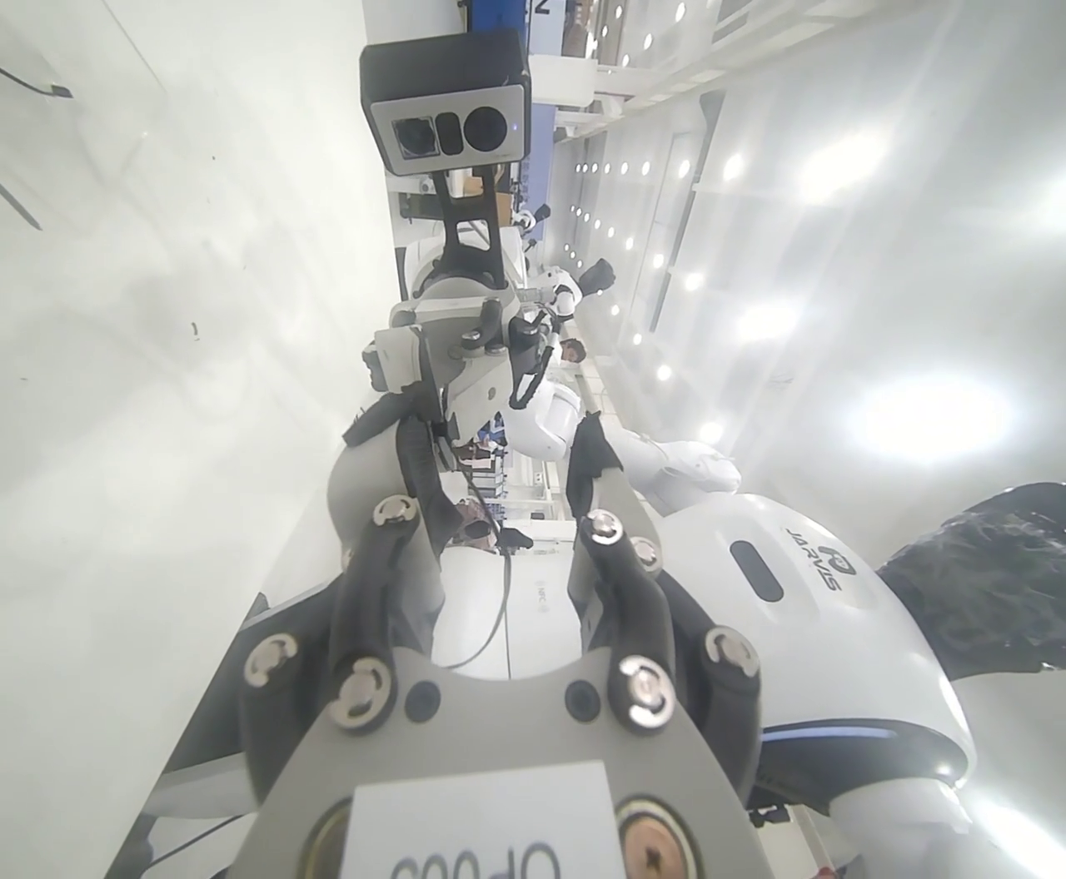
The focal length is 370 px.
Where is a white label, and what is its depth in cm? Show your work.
Location: (545, 822)
Edges: (351, 820), (615, 820)
Apparent span = 615 − 351 = 264 px
True span ≈ 3.3 cm
Depth = focal length × true span / apparent span = 370 × 3.3 / 264 = 4.6 cm
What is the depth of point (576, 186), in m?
6.130
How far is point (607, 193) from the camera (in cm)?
625.9
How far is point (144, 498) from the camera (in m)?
0.216
